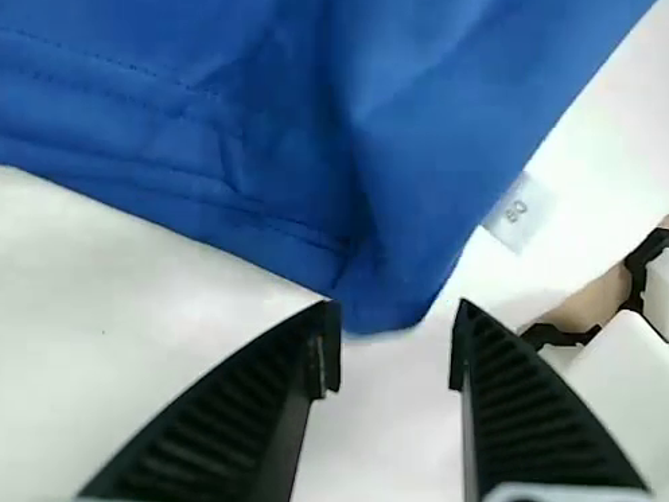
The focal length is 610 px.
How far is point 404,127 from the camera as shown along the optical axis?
156mm

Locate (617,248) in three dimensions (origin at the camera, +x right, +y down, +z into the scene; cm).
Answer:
(9.9, -0.1, 20.8)

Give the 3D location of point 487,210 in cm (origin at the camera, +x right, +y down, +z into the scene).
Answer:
(4.6, -1.2, 17.9)

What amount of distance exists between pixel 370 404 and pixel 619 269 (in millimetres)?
106

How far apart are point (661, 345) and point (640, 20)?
0.329ft

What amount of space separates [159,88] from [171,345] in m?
0.082

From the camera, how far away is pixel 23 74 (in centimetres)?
13.8

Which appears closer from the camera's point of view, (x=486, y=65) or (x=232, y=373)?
(x=232, y=373)

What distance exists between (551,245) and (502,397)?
11.4 cm

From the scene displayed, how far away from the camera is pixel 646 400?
18.3 cm

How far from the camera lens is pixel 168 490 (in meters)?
0.083

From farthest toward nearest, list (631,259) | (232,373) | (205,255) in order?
(631,259) > (205,255) > (232,373)

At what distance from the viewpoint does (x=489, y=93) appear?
6.28 inches

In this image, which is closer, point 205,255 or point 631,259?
point 205,255

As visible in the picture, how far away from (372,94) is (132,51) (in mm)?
56

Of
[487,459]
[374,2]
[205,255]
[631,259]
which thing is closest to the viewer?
[487,459]

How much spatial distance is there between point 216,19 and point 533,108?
0.086 m

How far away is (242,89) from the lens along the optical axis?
150 millimetres

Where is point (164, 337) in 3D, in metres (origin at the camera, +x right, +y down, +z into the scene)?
(-0.051, 0.026, 0.189)

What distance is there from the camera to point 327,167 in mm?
163

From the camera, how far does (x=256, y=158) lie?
0.160 metres

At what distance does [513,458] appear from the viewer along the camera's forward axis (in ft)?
0.284

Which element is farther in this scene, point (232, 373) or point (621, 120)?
point (621, 120)
